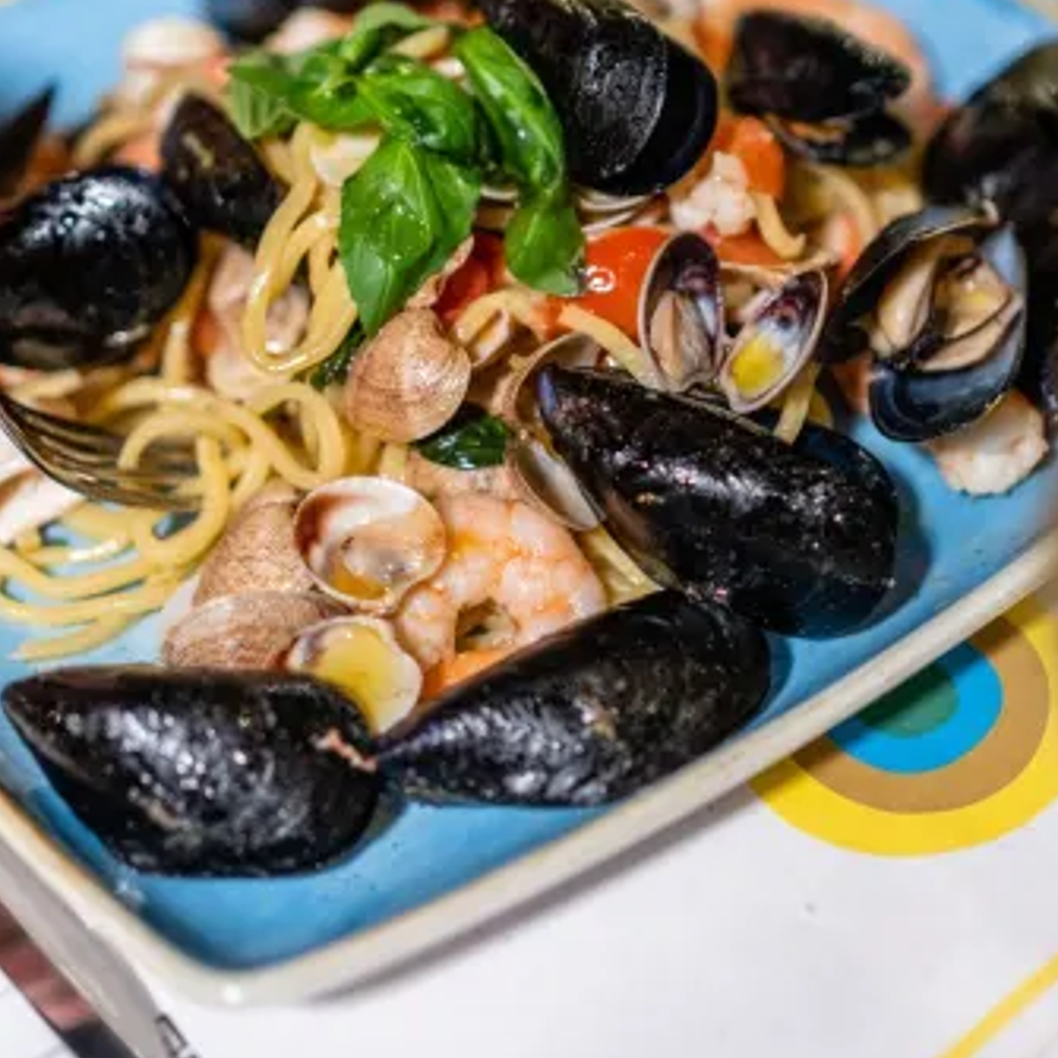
(1) Guess the length of the clam shell seen at (683, 314). (in m)
Solution: I make the clam shell seen at (683, 314) about 0.027 m.
(2) From this vantage point, how far off is the seafood pasta dish in m?
Solution: About 0.454 m.
